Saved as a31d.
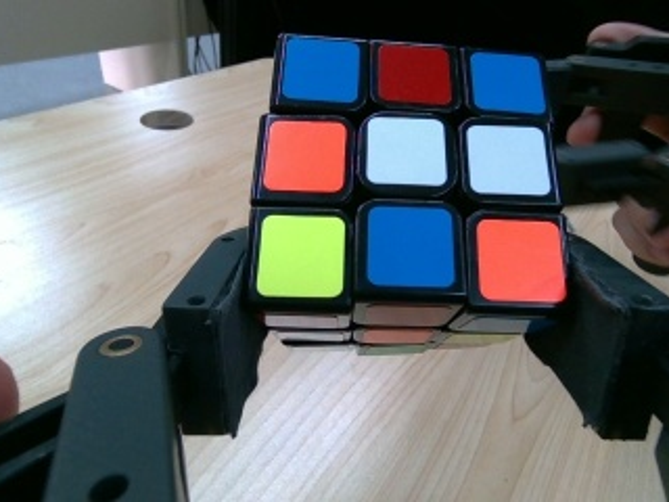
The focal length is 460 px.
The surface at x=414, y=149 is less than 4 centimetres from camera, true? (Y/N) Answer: N
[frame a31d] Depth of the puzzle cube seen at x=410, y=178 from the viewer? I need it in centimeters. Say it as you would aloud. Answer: Eight centimetres
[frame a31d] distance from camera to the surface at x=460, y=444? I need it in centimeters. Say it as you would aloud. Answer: Twenty-one centimetres
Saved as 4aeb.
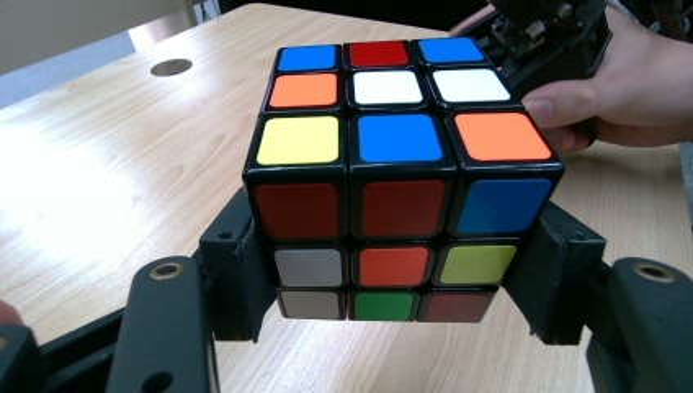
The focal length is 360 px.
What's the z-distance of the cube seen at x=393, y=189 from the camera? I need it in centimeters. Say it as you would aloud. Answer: Six centimetres
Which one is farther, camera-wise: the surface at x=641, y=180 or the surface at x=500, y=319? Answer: The surface at x=641, y=180
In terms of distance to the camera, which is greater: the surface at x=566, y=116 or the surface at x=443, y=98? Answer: The surface at x=566, y=116
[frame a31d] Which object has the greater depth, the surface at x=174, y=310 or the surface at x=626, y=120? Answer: The surface at x=626, y=120
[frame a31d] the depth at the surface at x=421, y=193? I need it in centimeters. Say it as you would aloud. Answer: Eight centimetres
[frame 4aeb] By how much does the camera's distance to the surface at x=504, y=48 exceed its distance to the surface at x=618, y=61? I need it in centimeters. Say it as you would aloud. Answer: Three centimetres
